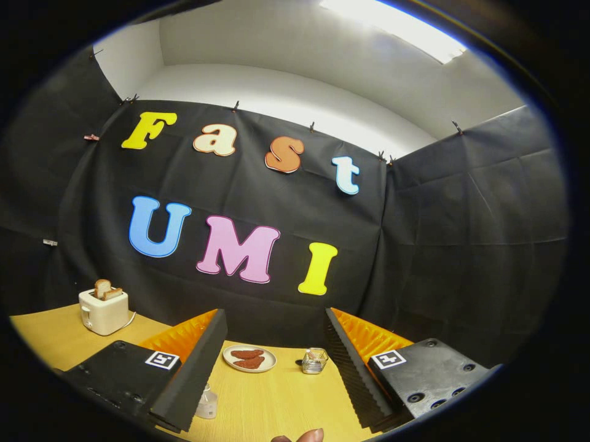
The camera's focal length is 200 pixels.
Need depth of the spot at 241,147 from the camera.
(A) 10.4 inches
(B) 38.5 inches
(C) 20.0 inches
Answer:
B
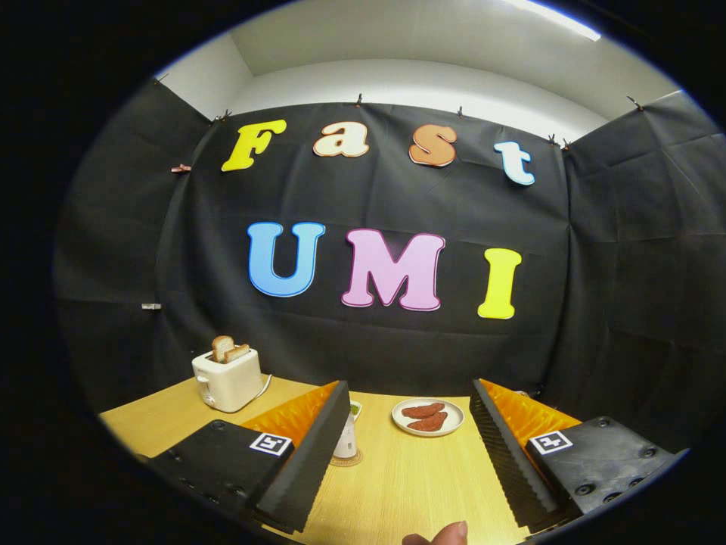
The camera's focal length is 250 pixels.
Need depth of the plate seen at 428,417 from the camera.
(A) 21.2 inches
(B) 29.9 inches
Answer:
A
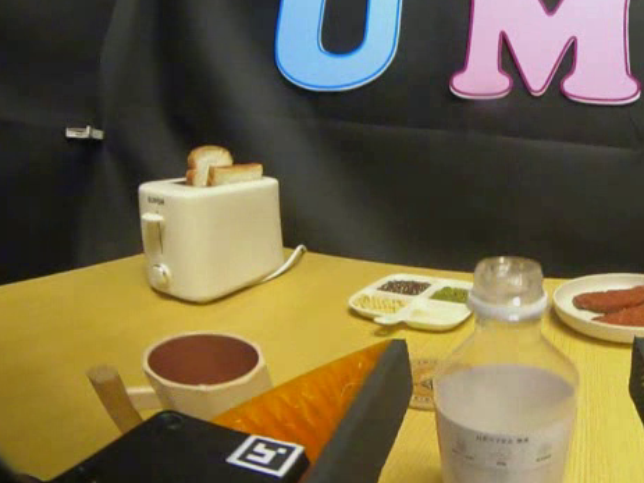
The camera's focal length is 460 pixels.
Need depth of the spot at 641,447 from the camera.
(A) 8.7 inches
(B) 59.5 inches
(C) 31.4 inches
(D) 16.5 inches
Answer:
A
